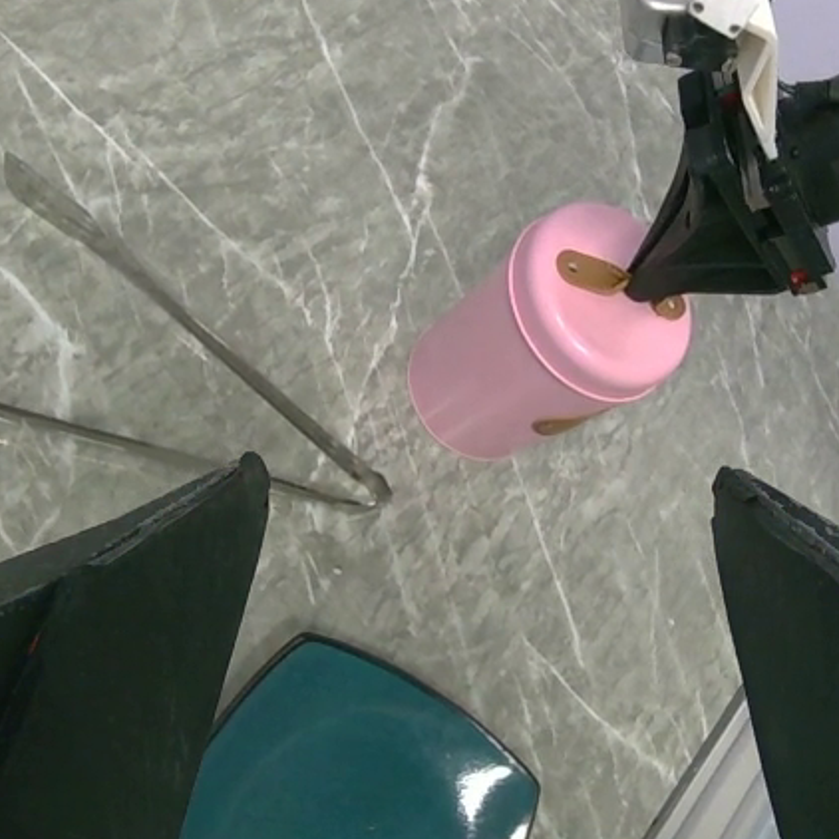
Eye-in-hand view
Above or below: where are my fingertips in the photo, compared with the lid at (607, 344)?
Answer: below
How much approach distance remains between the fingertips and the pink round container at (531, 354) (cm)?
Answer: about 18.5 centimetres
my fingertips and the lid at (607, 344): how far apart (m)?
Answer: about 0.248 metres
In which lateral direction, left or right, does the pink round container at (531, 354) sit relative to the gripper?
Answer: right
